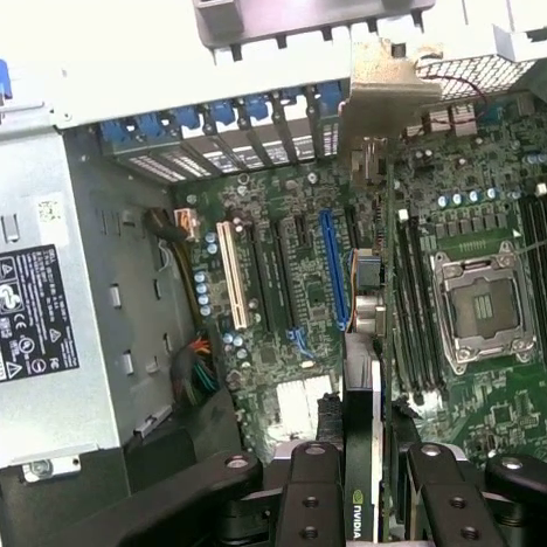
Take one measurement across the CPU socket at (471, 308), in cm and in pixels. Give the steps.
Actual span: about 7.5 cm
Edges: (438, 314), (527, 299)
Span in pixels = sqrt((527 - 438)^2 + (314 - 299)^2) = 90 px
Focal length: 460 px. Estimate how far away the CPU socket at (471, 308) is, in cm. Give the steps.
Depth = focal length * actual span / span in pixels = 460 * 7.5 / 90 = 38.3 cm
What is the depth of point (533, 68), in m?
0.302
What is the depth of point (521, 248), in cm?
38.1
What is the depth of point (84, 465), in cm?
23.2
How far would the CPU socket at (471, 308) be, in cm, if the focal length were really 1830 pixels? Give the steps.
Depth = focal length * actual span / span in pixels = 1830 * 7.5 / 90 = 152.5 cm
